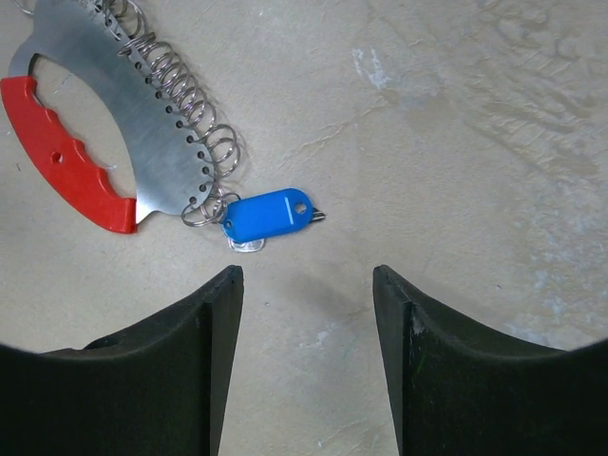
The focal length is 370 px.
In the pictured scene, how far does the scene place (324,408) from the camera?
19.8 cm

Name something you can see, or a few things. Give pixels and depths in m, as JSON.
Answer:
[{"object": "small silver key", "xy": [249, 245], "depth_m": 0.199}, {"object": "blue-headed key", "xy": [269, 218], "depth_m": 0.192}]

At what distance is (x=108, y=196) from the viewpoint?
0.679 feet

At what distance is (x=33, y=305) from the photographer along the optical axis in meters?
0.22

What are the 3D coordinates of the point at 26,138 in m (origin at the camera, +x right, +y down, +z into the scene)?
(-0.165, -0.055, 0.214)

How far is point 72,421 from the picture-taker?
49mm

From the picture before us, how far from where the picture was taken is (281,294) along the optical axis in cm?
19.8

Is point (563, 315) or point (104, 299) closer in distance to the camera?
point (563, 315)

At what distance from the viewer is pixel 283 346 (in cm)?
20.0

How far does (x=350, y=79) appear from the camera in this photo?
0.19m

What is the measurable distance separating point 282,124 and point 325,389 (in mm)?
141

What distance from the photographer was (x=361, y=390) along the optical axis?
0.638ft

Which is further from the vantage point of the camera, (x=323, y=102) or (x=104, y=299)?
(x=104, y=299)

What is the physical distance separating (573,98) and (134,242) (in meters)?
0.24

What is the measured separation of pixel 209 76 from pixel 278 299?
12.5 centimetres

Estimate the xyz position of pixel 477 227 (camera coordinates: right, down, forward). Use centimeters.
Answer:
(8.1, -0.3, 18.1)

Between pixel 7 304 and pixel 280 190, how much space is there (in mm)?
186
